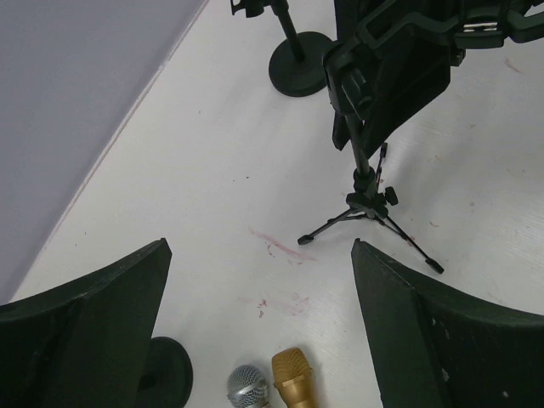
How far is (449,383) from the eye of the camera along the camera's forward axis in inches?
2.73

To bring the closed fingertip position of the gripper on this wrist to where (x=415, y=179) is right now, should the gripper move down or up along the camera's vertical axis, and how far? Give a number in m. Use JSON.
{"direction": "up", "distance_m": 0.056}

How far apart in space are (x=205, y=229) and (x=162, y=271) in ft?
1.251

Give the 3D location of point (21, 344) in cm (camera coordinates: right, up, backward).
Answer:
(-4.9, -2.6, -6.3)

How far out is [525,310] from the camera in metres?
0.363

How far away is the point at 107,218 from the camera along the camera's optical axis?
0.590 metres

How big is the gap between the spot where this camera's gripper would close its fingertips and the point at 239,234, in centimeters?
35.3

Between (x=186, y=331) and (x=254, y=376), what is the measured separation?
13.5 centimetres

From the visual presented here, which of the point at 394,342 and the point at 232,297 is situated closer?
the point at 394,342

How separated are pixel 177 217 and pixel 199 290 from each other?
5.00 inches

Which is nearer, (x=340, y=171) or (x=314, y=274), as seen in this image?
(x=314, y=274)

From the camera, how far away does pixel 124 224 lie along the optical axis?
57.3 cm

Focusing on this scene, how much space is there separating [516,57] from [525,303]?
320 mm

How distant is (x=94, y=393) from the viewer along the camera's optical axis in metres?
0.089

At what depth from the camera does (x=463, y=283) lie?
389mm

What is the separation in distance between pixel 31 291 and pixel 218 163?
0.430 meters

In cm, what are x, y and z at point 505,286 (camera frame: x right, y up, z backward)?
(26.3, -8.9, -37.5)

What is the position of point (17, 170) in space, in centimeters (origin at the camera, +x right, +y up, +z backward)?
(-41.9, 6.1, -53.7)

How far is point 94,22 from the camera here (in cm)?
53.2

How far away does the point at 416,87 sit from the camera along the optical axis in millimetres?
216

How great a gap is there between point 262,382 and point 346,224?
224 mm

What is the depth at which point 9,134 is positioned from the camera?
0.506m

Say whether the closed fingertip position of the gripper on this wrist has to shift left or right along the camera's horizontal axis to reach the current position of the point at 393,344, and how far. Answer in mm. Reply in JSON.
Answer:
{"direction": "right", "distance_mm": 42}

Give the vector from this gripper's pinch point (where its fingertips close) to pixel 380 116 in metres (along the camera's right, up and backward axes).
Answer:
(0.073, 0.076, -0.059)

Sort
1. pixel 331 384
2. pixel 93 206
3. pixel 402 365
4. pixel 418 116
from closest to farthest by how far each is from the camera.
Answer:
pixel 402 365
pixel 331 384
pixel 418 116
pixel 93 206

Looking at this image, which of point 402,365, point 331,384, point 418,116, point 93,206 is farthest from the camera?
point 93,206

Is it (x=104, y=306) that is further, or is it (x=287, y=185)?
(x=287, y=185)
